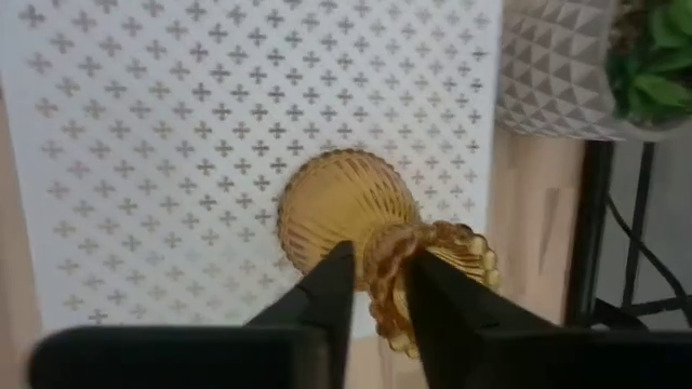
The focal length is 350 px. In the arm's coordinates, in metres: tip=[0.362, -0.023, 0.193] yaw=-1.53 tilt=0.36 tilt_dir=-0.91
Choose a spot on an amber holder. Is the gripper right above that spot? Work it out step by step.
Amber holder: pixel (347, 201)
Where the gripper would land: (380, 255)
Error right in the picture ≈ -0.001 m
Error up in the picture ≈ 0.012 m
Picture right, in the arm's axes = (cos(yaw), sin(yaw)) = (cos(-1.53), sin(-1.53)) = (0.041, -0.999)
Picture up, in the arm's axes = (-sin(yaw), cos(yaw)) = (0.999, 0.041)
Move = error right × picture right + error up × picture up = -0.001 × (0.041, -0.999) + 0.012 × (0.999, 0.041) = (0.012, 0.001) m
Target = tip + move = (0.362, -0.023) + (0.012, 0.001) = (0.374, -0.022) m
Distance to move = √(0.012² + 0.001²) = 0.012 m
Lined up (within 0.02 m)? 0.012 < 0.02, so yes
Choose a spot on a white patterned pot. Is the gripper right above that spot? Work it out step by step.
White patterned pot: pixel (556, 102)
Where the gripper would land: (380, 255)
Error right in the picture ≈ 0.191 m
Error up in the picture ≈ 0.066 m
Picture right, in the arm's axes = (cos(yaw), sin(yaw)) = (cos(-1.53), sin(-1.53)) = (0.041, -0.999)
Picture up, in the arm's axes = (-sin(yaw), cos(yaw)) = (0.999, 0.041)
Move = error right × picture right + error up × picture up = 0.191 × (0.041, -0.999) + 0.066 × (0.999, 0.041) = (0.074, -0.188) m
Target = tip + move = (0.362, -0.023) + (0.074, -0.188) = (0.436, -0.211) m
Distance to move = √(0.074² + (-0.188)²) = 0.202 m
Lined up (within 0.02 m)? 0.202 ≥ 0.02, so no
